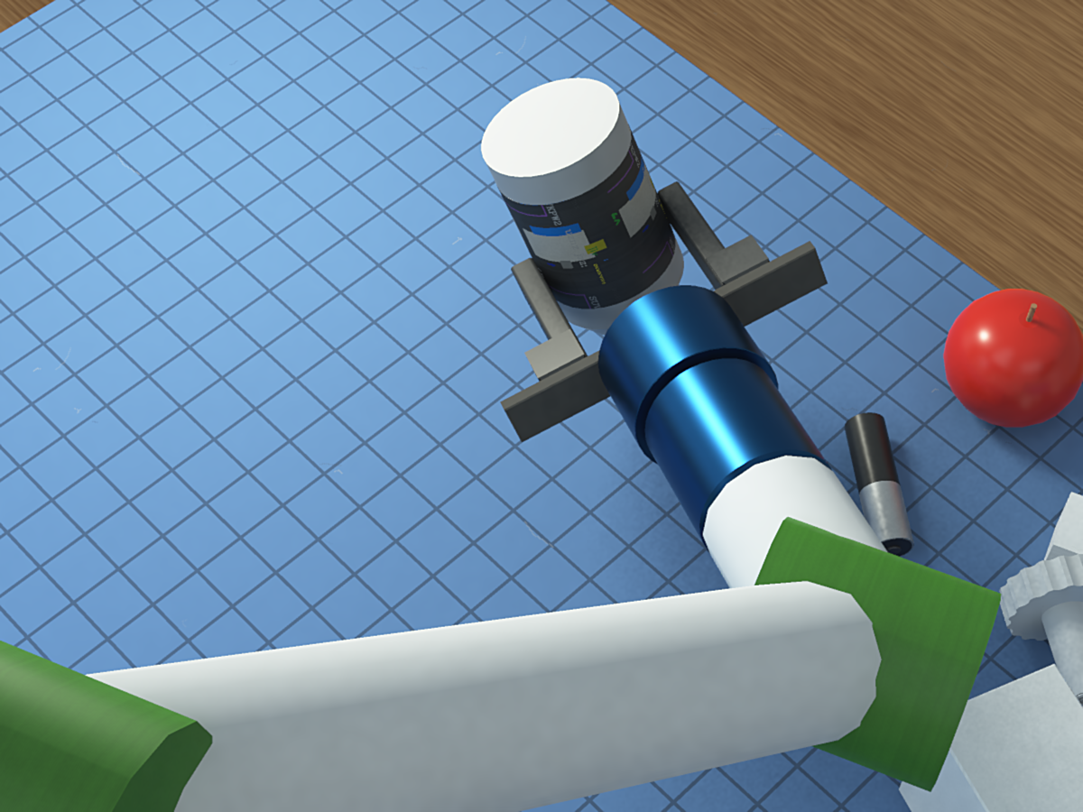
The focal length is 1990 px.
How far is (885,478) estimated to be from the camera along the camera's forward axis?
86.4 centimetres

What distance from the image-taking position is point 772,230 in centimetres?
96.4

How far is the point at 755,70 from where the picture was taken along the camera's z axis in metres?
2.092

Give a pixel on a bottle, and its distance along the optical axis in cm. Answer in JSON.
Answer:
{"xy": [582, 199], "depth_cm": 77.4}

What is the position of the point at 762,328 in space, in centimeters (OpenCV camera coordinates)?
(10.3, -3.6, 93.1)

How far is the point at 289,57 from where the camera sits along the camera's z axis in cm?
102.3

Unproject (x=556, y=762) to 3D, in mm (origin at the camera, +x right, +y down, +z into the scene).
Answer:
(4, 92, 515)

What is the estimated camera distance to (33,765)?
1.320ft

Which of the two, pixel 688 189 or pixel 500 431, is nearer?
pixel 500 431

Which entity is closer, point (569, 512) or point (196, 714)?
point (196, 714)

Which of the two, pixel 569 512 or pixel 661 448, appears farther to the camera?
pixel 569 512

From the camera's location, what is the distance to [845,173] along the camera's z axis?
6.609 ft

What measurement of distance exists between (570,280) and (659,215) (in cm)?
4.5

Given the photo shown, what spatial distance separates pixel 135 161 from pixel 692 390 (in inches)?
15.35

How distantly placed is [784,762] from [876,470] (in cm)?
13.9

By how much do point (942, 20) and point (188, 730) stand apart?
185.2cm

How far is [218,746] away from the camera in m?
0.444

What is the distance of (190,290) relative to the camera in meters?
0.937
